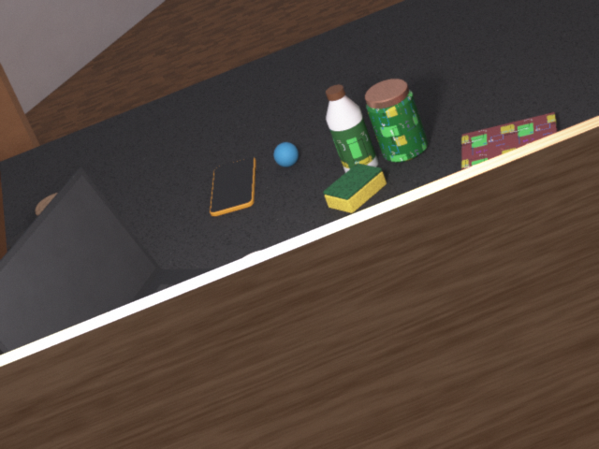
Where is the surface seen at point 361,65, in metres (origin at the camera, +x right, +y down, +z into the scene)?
(0.117, -0.300, 2.976)

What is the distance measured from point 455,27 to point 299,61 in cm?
31.3

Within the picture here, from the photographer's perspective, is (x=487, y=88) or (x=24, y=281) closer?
(x=24, y=281)

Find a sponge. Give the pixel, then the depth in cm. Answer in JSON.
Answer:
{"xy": [355, 187], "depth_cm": 253.9}

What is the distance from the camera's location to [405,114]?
257.6cm

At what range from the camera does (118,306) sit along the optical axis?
246.9 centimetres

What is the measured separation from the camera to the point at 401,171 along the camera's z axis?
8.525 ft

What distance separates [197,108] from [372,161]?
21.24 inches

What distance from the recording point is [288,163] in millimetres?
2716

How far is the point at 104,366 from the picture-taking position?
1.721 metres

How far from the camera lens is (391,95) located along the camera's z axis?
2.565 meters

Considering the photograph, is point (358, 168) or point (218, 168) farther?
point (218, 168)

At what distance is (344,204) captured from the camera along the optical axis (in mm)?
2536

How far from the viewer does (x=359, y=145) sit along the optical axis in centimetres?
260.5

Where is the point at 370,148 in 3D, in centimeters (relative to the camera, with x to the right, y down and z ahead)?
(11.7, -12.6, 262.1)

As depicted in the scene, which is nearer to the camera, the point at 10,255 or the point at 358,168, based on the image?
the point at 10,255

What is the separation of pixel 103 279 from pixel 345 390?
75.9cm

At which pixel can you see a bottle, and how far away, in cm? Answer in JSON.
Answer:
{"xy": [348, 130], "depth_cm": 258.7}

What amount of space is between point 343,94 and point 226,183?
0.294 m
